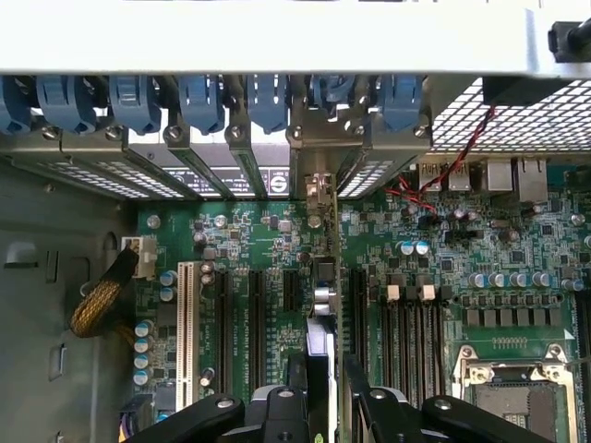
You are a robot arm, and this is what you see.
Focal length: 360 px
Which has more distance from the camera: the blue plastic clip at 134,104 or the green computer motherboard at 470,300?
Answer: The green computer motherboard.
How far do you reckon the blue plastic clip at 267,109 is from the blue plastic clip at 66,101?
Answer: Around 5.9 cm.
